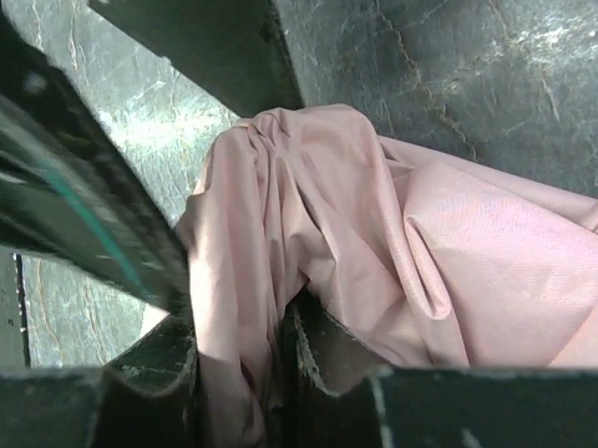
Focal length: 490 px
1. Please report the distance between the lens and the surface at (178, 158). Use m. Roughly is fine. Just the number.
0.18
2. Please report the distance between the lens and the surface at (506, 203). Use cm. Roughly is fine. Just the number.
10
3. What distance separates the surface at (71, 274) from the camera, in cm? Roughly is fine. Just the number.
23
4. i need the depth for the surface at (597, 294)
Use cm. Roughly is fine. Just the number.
9
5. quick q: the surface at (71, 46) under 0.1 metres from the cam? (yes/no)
no
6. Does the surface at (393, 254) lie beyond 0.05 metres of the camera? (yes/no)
yes
